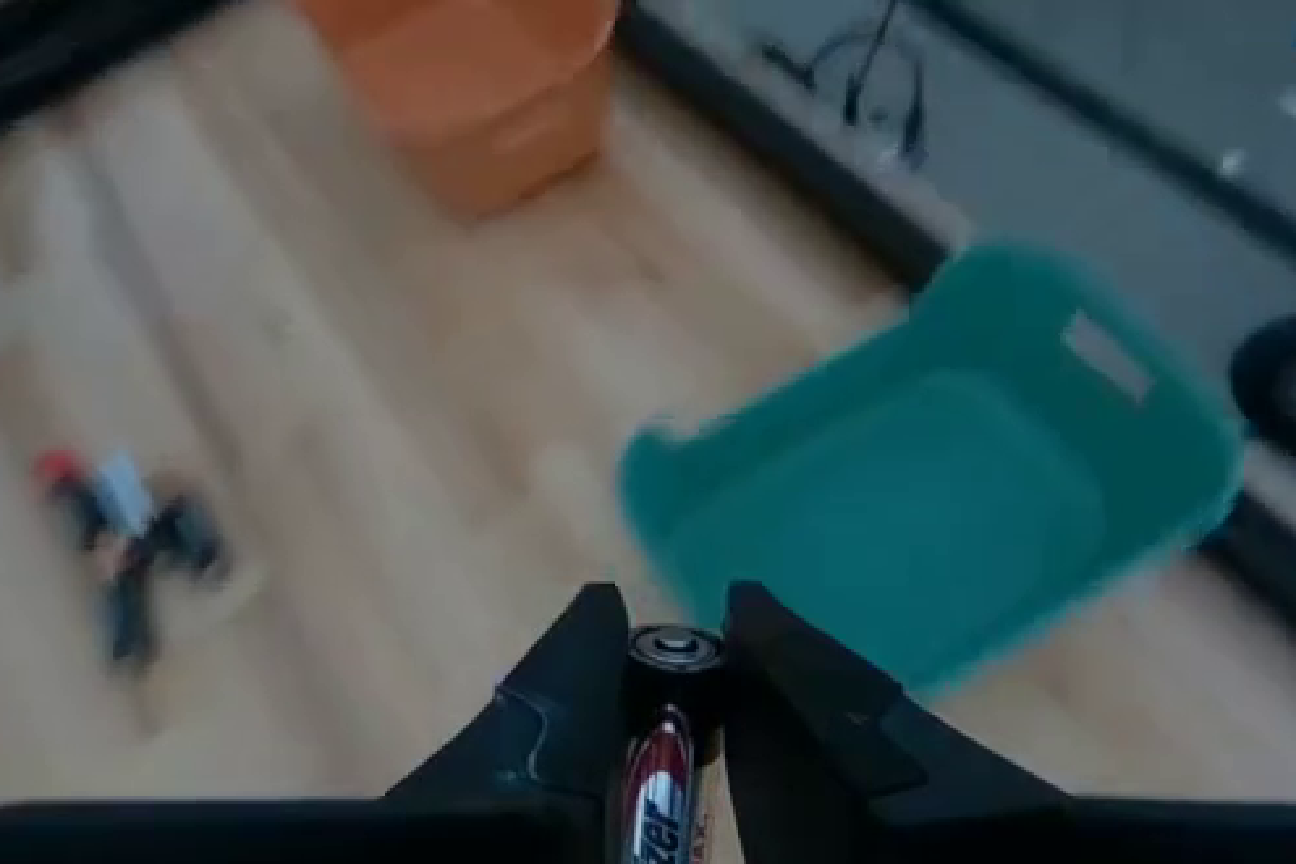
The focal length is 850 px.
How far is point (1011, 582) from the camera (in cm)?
26.7
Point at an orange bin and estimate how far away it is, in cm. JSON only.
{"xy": [477, 74], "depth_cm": 39.4}
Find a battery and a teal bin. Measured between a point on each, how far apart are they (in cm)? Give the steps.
Battery: at (674, 666), depth ≈ 9.0 cm
Teal bin: at (996, 456), depth ≈ 28.3 cm
Difference in the image plane ≈ 13.2 cm
Depth difference = 28.3 − 9.0 = 19.3 cm
Straight-line distance = √(difference in the image plane² + depth difference²) = √(13.2² + 19.3²) = 23.4 cm
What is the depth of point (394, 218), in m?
0.370
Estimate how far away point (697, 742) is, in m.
0.090
